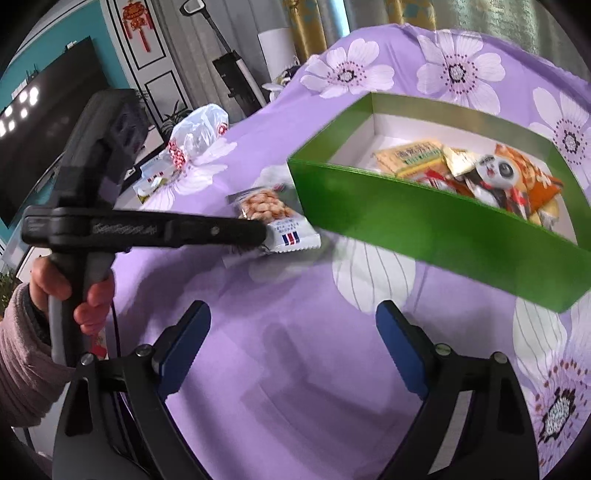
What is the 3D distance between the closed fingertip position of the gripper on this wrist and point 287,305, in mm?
32

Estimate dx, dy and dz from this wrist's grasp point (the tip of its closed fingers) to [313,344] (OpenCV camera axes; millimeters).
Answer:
(9, 30, 7)

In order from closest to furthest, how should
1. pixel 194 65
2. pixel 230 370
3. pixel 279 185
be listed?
1. pixel 230 370
2. pixel 279 185
3. pixel 194 65

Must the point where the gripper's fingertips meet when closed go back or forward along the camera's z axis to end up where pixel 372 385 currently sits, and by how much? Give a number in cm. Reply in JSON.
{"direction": "back", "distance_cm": 2.0}

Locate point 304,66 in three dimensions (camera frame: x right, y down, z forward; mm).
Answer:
(21, -506, 512)

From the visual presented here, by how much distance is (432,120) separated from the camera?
223mm

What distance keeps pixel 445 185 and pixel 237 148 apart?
1.028 feet

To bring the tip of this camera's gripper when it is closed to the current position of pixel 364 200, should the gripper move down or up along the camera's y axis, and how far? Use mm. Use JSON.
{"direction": "up", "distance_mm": 64}

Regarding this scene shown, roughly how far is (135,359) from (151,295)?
6.05 inches

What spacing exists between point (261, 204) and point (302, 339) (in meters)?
0.102

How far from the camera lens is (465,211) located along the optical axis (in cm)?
10.2

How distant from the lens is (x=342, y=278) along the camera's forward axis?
0.165m

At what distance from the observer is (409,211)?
130 mm

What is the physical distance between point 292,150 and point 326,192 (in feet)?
0.554

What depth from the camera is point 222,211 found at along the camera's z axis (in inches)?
9.71

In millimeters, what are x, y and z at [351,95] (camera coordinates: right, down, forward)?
(123, -325, 421)

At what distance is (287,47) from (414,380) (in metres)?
1.228

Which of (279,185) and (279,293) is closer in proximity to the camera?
(279,293)

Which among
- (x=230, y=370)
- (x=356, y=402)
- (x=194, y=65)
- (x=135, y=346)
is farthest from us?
(x=194, y=65)

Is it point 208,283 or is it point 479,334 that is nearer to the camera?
point 479,334

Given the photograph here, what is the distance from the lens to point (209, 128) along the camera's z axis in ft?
2.177

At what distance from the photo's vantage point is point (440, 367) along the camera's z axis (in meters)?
0.059

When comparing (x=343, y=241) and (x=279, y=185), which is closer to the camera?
(x=343, y=241)

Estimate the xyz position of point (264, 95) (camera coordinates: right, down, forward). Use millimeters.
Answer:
(-200, -899, 1183)

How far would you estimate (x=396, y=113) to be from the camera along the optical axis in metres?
0.249

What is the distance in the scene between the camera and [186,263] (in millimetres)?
205

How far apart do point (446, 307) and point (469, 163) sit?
14.5cm
